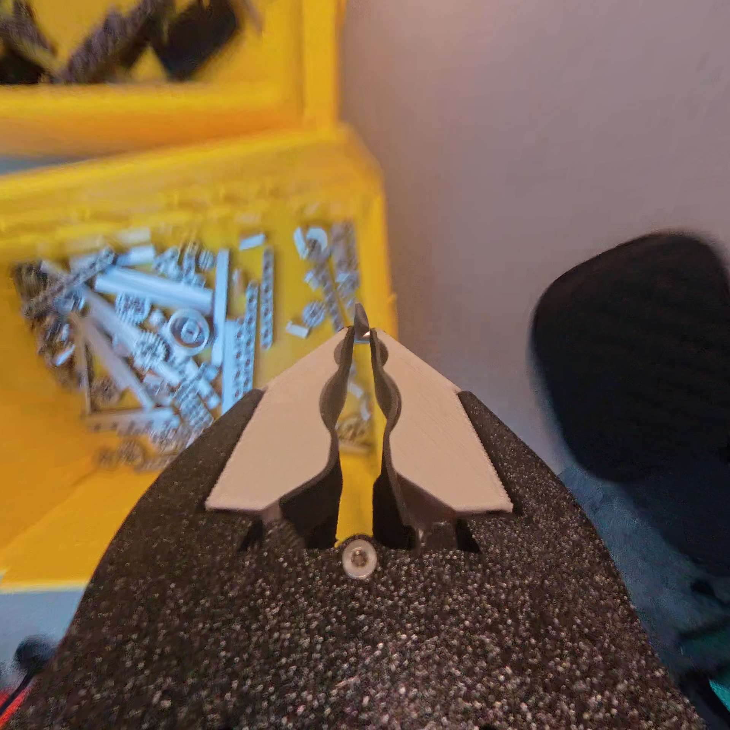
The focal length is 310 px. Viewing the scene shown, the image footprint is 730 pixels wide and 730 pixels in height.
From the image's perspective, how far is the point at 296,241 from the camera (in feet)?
0.69

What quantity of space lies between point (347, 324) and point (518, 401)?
0.15 m

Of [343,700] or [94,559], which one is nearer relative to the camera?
[343,700]

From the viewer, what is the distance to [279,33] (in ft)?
0.61

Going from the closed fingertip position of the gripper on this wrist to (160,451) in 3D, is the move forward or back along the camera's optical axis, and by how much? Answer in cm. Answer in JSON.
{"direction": "forward", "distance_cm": 11.8}

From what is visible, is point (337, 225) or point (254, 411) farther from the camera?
point (337, 225)

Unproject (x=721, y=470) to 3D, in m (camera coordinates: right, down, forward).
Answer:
(0.355, 0.105, 0.305)

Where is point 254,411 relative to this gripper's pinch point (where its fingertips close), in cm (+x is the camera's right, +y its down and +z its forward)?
(-3.2, 2.8, -6.4)

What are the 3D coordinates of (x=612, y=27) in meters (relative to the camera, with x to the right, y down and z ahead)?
(0.145, -0.198, 0.180)

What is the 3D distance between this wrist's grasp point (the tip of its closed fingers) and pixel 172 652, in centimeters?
12.6

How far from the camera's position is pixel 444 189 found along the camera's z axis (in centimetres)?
21.0

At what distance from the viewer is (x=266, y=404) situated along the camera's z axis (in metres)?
0.09

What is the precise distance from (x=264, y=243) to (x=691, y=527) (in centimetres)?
50.0

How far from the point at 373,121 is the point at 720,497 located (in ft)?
1.56

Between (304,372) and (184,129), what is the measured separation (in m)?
0.14

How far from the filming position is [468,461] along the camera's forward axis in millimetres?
74

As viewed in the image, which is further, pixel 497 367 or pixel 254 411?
pixel 497 367

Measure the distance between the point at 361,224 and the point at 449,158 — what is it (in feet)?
0.29

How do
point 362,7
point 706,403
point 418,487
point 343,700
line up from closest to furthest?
point 343,700, point 418,487, point 362,7, point 706,403

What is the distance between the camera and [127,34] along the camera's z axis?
18.1 cm

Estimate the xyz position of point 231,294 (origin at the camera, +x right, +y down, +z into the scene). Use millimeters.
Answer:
(-101, -53, 231)

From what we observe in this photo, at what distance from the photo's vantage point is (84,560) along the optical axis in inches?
7.82

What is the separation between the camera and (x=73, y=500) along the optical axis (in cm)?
25.4

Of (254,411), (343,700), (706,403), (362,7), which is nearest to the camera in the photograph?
(343,700)

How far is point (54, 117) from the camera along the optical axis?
132 millimetres

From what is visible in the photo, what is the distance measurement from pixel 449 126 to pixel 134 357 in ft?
0.94

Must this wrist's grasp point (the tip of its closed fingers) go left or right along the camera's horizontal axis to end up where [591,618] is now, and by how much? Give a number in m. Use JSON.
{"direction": "right", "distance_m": 0.036}
